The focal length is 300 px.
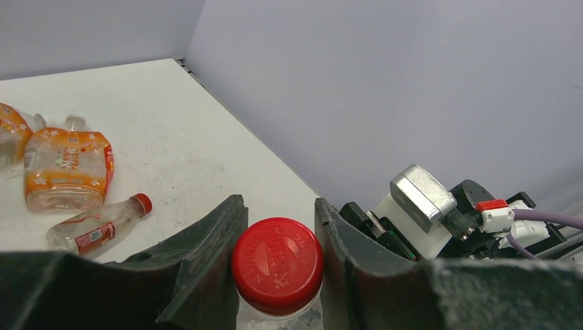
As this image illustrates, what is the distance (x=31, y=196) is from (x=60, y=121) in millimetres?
211

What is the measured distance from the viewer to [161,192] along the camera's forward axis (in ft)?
1.93

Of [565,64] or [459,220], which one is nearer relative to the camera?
[459,220]

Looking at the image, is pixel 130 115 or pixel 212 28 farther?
pixel 212 28

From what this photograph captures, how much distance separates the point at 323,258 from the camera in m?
0.10

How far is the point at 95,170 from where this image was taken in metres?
0.48

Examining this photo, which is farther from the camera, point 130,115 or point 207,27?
point 207,27

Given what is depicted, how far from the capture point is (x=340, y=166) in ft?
2.73

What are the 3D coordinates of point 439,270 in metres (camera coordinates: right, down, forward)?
(0.017, 0.011, 0.033)

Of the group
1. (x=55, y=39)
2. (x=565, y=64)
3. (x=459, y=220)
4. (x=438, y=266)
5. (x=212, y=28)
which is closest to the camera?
(x=438, y=266)

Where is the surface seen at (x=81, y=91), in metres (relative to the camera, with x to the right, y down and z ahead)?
(-0.453, -0.168, 0.640)

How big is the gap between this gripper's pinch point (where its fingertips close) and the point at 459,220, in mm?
151

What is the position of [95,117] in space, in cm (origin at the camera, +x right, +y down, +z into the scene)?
(-40.7, -10.8, 61.9)

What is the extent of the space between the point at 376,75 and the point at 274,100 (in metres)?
0.29

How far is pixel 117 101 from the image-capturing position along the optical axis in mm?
677

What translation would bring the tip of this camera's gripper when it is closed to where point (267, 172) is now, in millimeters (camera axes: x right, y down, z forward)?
(-53, -8, 636)

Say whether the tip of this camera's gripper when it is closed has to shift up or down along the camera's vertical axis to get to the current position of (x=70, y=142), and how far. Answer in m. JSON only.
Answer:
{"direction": "up", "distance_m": 0.061}

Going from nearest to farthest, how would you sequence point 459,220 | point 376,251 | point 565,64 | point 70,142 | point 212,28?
point 376,251 → point 459,220 → point 70,142 → point 565,64 → point 212,28

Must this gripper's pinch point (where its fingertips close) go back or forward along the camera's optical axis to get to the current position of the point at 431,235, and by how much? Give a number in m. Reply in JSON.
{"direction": "forward", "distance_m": 0.083}

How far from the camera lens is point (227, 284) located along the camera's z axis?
103 mm

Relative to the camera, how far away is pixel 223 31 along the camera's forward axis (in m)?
0.84

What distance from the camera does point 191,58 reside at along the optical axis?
0.93 m

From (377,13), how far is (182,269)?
2.338 ft

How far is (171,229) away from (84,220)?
0.15 m

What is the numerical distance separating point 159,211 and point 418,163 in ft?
1.95

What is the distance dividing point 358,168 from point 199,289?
762mm

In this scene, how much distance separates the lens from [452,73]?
2.054 feet
